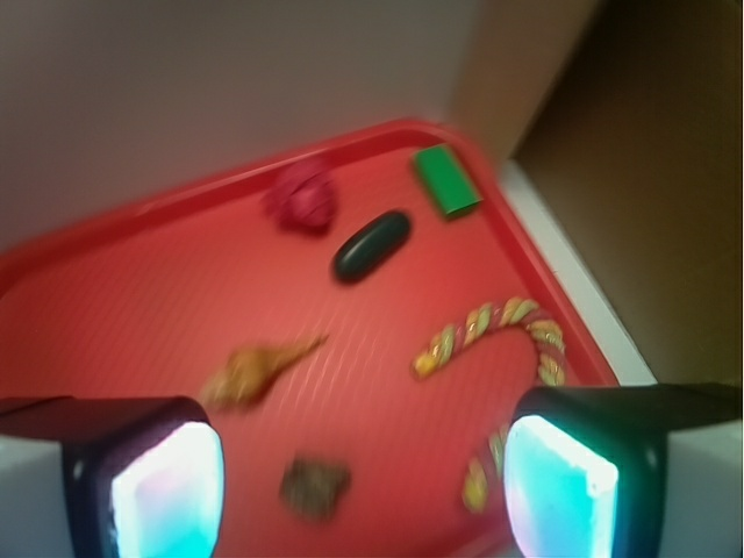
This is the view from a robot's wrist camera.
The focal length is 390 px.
Width-wise, the green block comes in at 1.3 inches.
The scene depth at the green block is 11.8 inches.
The direct distance between the green block at (445, 179) and the red tray at (130, 302) works out to 9.9 inches.
